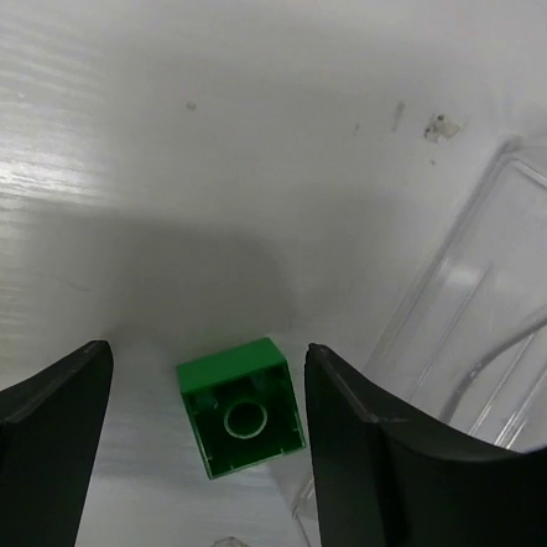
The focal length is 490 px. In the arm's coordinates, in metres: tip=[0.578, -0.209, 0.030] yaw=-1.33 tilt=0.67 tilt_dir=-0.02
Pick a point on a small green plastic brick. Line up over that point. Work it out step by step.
Small green plastic brick: at (240, 406)
Spot straight below the gripper: (199, 355)
Offset right in the picture ~ 0.010 m
Offset up in the picture ~ -0.012 m
Picture right, in the arm's axes = (cos(yaw), sin(yaw)) = (cos(-1.33), sin(-1.33)) = (0.238, -0.971)
Picture up, in the arm's axes = (-sin(yaw), cos(yaw)) = (0.971, 0.238)
Move = offset right * picture right + offset up * picture up = 0.010 * (0.238, -0.971) + (-0.012) * (0.971, 0.238) = (-0.009, -0.013) m
New position = tip + move = (0.578, -0.209) + (-0.009, -0.013) = (0.569, -0.222) m
Distance to move = sqrt((-0.009)**2 + (-0.013)**2) = 0.016 m
Lined up already (within 0.02 m)? 0.016 < 0.02, so yes
